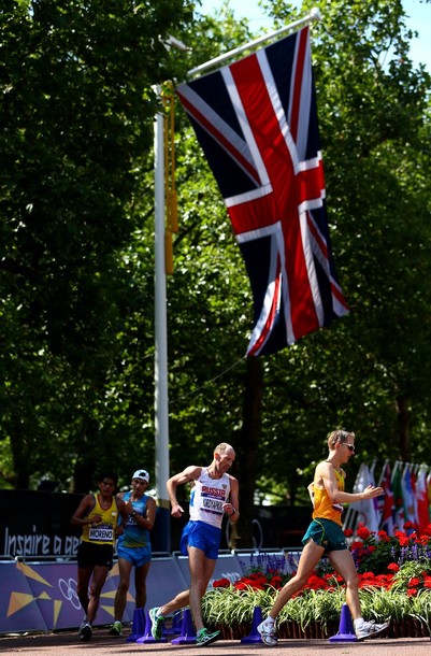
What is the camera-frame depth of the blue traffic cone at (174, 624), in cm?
1402.7
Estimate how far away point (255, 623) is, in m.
12.539
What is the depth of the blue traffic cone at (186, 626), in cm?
1268.0
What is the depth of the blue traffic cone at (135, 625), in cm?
1359.4
